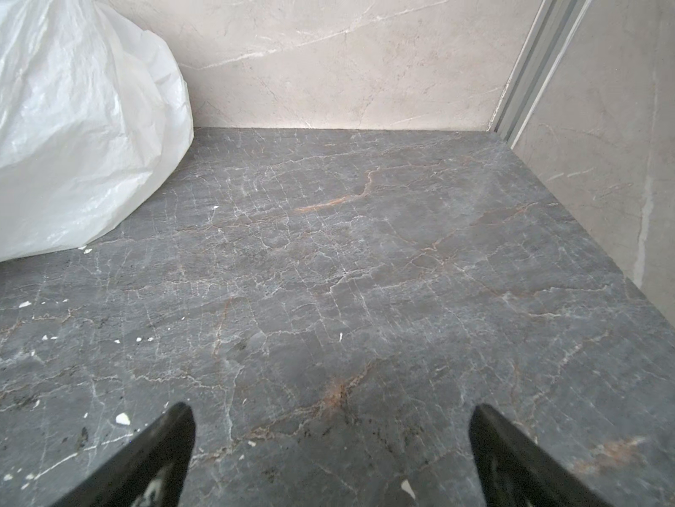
**Question:** How far ahead of your fingertips is the white plastic bag at (71,127), counting only the way the gripper faces?
**Answer:** The white plastic bag at (71,127) is 14.3 cm ahead.

**Question:** For the next grasp on the white plastic bag at (71,127), shift left or shift right?
**Answer:** The answer is left.

